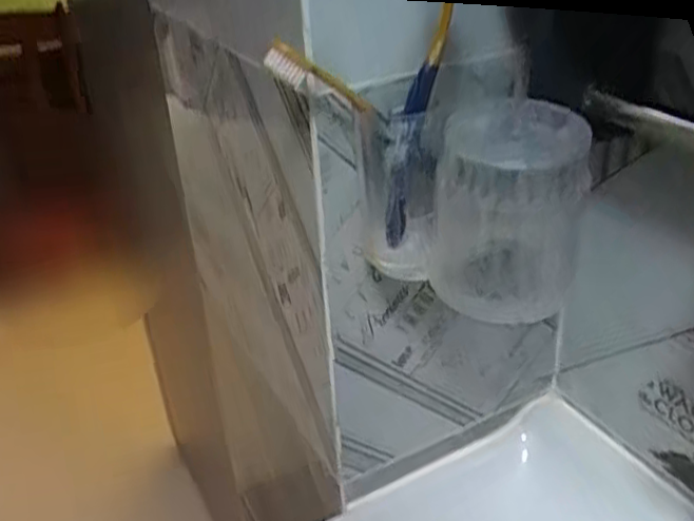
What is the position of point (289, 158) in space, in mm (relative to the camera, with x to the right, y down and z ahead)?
(-37, -65, 468)

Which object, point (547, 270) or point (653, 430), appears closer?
point (547, 270)

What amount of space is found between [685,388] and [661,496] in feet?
0.31

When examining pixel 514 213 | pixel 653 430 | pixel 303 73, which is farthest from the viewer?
pixel 653 430

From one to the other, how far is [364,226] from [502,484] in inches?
10.32

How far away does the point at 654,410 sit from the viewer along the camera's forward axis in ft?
1.77

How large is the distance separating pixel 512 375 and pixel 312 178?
0.27m

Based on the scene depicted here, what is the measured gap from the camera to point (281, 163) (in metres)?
0.49

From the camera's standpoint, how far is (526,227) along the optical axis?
35.4 cm

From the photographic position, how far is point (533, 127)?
0.36 m

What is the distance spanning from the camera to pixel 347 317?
1.598 ft

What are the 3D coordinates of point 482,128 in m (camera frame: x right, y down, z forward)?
(0.067, -0.065, 0.363)

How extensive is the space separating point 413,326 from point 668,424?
19.8cm

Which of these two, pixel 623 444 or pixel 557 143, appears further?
pixel 623 444

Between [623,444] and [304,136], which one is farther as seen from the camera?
[623,444]

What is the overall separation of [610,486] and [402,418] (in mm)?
167

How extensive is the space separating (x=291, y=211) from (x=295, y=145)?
7.0cm

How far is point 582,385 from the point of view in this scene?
0.60 m

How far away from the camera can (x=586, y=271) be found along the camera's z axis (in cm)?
56.6

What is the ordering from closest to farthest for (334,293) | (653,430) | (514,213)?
(514,213) → (334,293) → (653,430)

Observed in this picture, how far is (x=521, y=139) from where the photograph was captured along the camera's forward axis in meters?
0.36

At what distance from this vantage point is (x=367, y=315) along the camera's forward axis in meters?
0.50

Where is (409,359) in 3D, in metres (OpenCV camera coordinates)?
(0.046, 0.072, 0.536)
